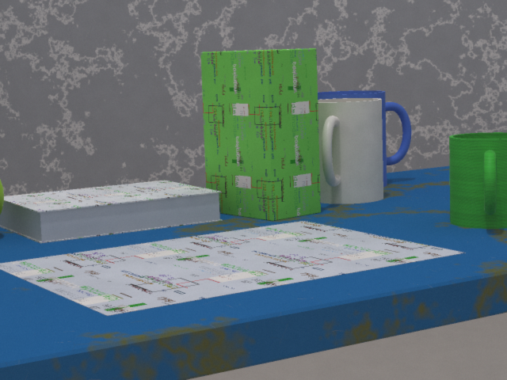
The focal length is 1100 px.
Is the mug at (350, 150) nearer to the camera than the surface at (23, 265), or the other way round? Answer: surface at (23, 265)
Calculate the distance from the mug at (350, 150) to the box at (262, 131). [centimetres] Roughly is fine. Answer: 13
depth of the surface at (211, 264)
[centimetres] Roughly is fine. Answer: 82
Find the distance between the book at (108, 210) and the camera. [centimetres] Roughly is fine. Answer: 97
